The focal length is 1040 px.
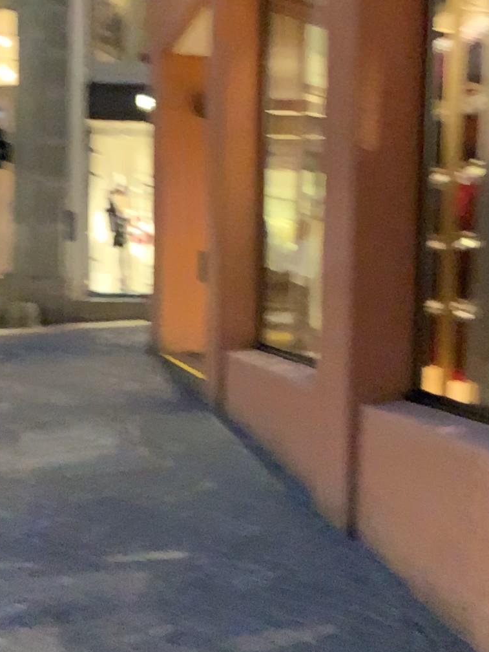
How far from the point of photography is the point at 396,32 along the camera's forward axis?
4.35 m

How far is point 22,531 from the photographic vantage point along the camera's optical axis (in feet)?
14.9

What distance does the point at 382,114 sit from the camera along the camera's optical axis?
4383mm

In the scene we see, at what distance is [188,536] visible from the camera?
4.42 m

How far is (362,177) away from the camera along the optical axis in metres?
4.41

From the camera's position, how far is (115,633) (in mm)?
3408

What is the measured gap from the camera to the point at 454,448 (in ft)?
11.3

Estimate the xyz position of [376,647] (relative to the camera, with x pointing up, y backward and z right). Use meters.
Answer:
(-1.02, -3.25, 0.42)

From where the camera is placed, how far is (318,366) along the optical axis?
471 centimetres

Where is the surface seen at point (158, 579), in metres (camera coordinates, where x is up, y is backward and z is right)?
(-0.96, -3.90, -0.32)

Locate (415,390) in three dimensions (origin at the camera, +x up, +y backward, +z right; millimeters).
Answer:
(-271, -4303, 713)

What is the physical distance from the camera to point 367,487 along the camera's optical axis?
166 inches
